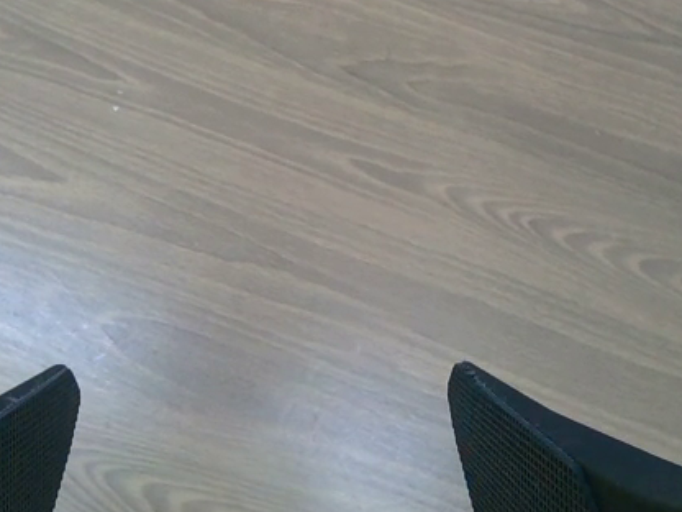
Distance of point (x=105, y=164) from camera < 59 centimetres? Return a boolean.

True

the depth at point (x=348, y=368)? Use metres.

Roughly 0.337 metres

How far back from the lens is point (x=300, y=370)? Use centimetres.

Roughly 33.3 centimetres

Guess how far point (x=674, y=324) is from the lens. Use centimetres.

Roughly 37.2 centimetres

